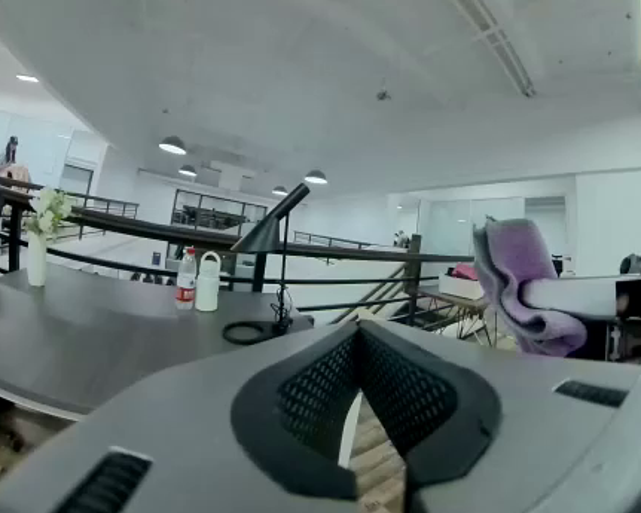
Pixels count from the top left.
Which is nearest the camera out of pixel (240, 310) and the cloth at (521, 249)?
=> Should be the cloth at (521, 249).
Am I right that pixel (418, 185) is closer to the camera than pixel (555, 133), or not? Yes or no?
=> no
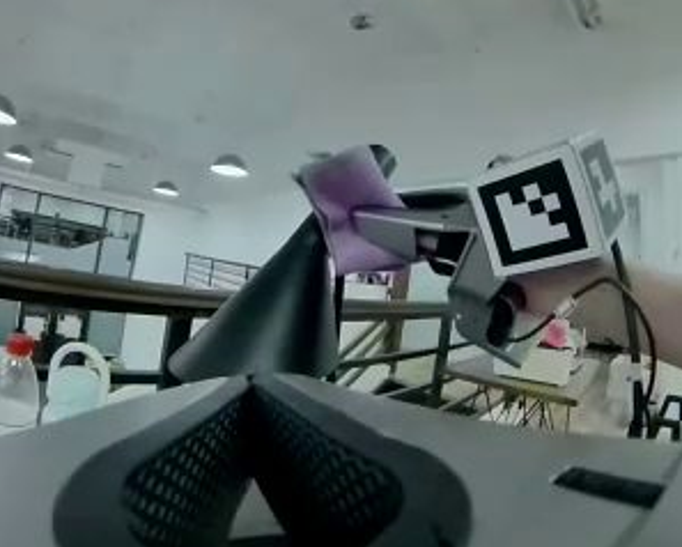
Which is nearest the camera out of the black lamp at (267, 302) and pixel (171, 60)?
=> Should be the black lamp at (267, 302).
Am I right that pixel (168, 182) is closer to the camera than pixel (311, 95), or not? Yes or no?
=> no
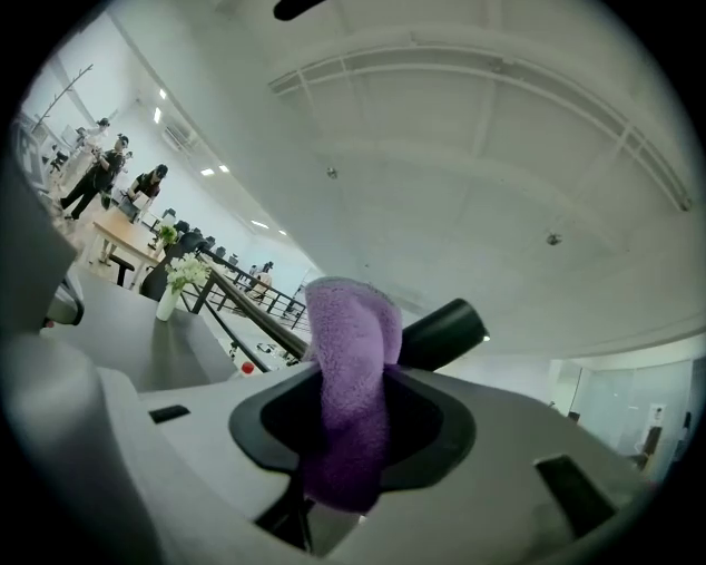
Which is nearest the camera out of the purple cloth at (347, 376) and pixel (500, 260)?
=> Should be the purple cloth at (347, 376).
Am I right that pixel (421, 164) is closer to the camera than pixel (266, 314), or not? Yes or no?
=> no
